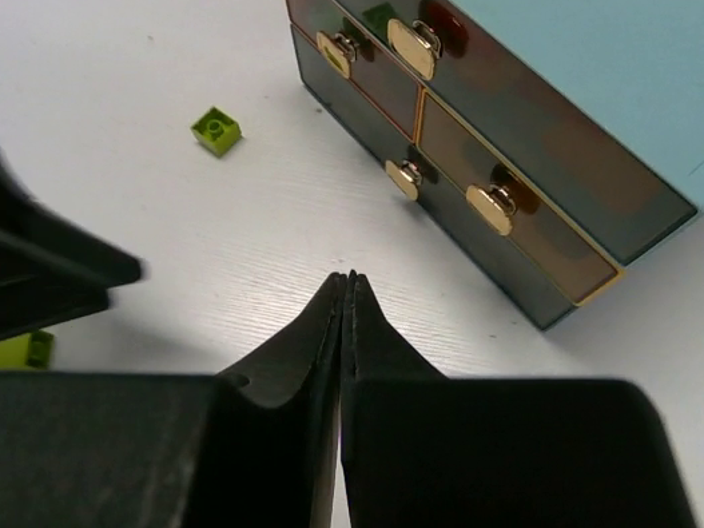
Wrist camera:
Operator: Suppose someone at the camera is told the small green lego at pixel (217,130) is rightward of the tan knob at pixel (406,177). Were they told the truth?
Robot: No.
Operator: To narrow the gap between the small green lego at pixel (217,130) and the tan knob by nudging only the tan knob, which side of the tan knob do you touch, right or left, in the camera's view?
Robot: Right.
